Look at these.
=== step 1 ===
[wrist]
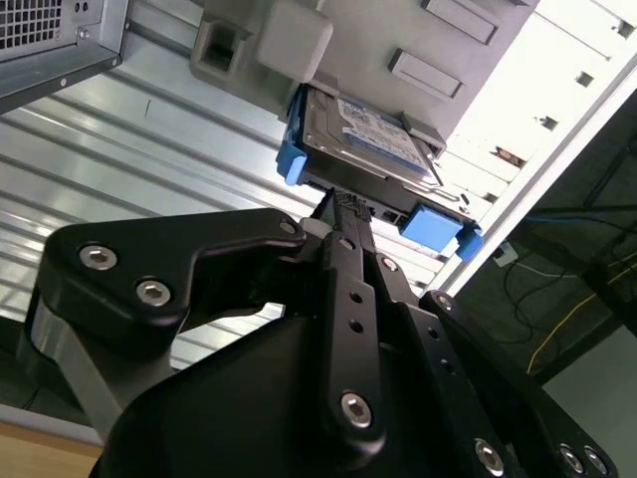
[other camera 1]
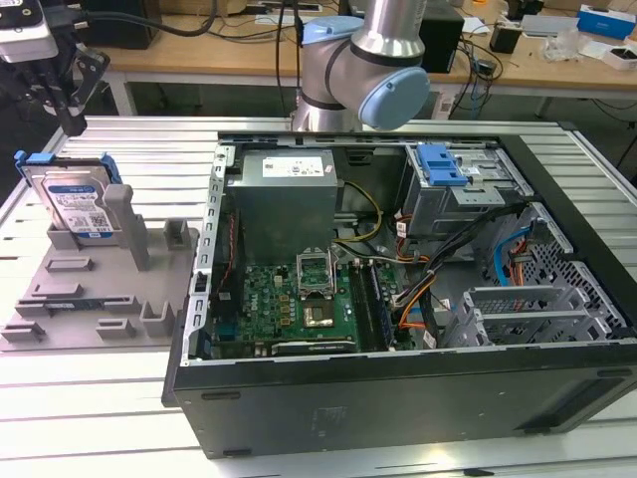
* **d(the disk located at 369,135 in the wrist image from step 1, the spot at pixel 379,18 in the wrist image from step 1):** 10.7 centimetres
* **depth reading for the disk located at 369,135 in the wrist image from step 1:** 24.4 centimetres
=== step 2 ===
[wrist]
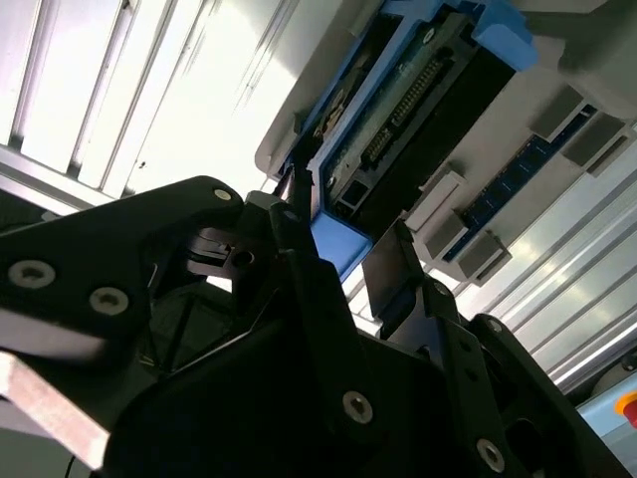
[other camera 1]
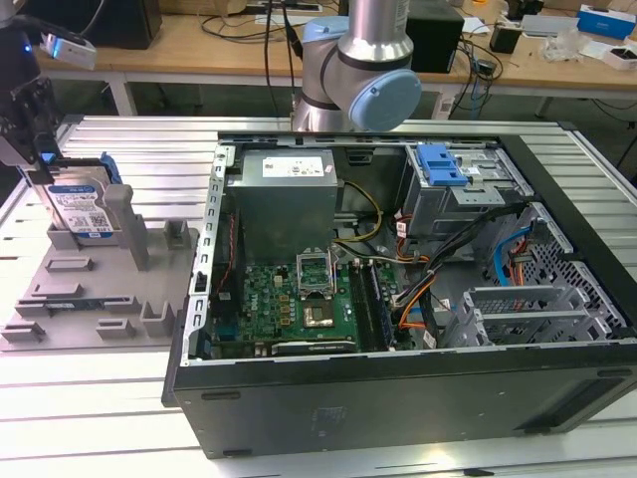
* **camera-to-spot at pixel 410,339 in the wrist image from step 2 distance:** 10.5 centimetres
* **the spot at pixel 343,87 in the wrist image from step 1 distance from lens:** 31.3 centimetres
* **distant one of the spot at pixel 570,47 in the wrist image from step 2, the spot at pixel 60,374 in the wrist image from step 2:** the spot at pixel 570,47 in the wrist image from step 2
